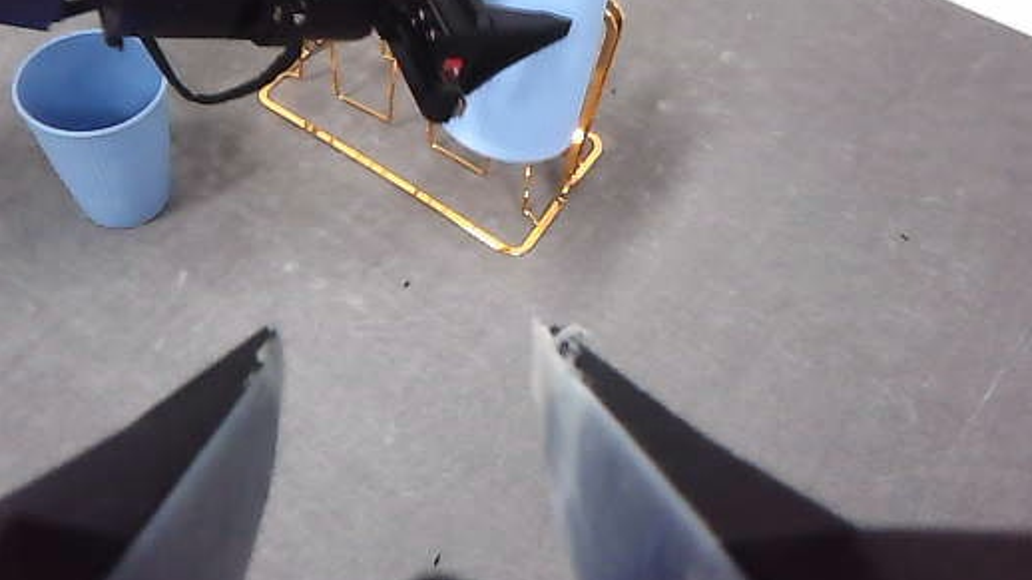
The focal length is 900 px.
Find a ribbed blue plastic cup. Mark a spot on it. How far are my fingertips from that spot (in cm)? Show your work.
Where the fingertips would meet: pixel (425, 349), depth: about 13.4 cm
Ribbed blue plastic cup: pixel (88, 98), depth: about 55.5 cm
Ahead = object depth - fingertip depth = 55.5 - 13.4 = 42.1 cm
Right of the fingertips: about -20.8 cm
Down from the fingertips: about -7.4 cm
Straight-line distance = sqrt(ahead^2 + right^2 + down^2) = sqrt(42.1^2 + (-20.8)^2 + (-7.4)^2) = 47.5 cm
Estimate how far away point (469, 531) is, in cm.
47.6
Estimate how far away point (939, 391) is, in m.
0.550
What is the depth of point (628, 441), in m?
0.096
